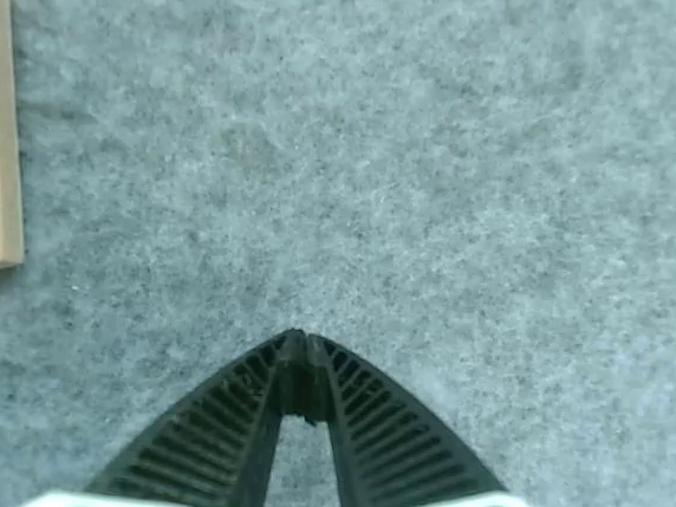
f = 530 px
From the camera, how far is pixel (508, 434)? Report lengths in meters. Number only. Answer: 0.132
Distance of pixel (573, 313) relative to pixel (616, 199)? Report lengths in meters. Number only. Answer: 0.032
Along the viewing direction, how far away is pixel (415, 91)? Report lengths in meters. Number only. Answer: 0.144
